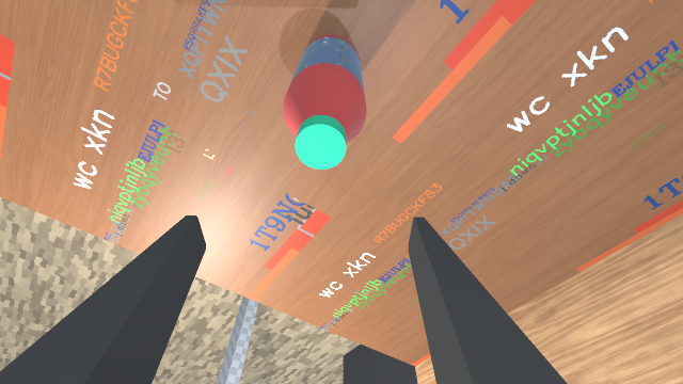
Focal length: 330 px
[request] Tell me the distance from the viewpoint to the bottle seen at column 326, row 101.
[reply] 20.4 cm
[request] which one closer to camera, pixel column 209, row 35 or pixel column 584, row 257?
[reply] pixel column 209, row 35
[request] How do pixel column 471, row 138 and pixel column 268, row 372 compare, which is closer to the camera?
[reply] pixel column 471, row 138
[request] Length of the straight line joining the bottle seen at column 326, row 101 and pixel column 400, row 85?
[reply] 16.7 cm
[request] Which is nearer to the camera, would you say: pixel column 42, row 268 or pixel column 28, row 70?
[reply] pixel column 28, row 70
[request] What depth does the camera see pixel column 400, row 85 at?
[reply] 34.4 cm
